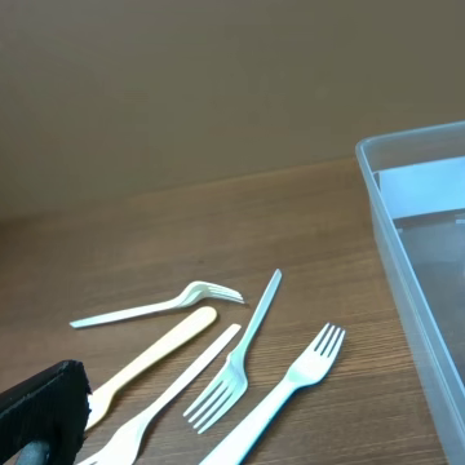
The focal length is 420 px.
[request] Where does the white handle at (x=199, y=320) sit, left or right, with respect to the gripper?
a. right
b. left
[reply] b
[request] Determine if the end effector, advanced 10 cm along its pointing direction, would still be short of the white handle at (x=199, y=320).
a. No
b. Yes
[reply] b
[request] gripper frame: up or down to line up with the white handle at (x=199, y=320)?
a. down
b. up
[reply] a
